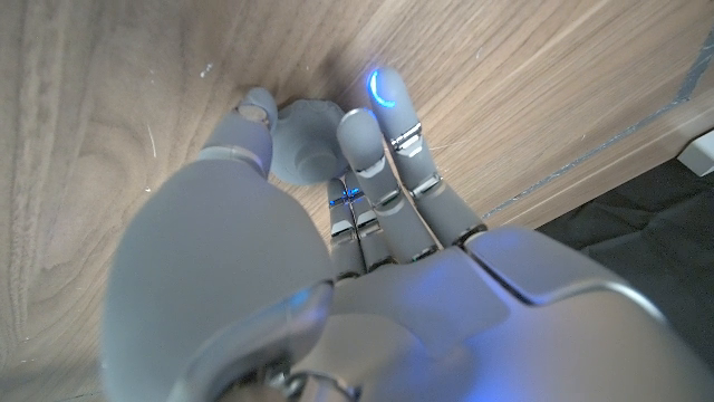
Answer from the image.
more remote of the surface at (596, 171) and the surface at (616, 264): the surface at (616, 264)
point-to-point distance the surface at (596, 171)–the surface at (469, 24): 39.7 cm
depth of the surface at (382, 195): 11.6 cm
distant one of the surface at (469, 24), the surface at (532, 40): the surface at (532, 40)
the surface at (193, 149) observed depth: 14.7 cm
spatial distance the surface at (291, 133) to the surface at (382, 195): 6.1 cm
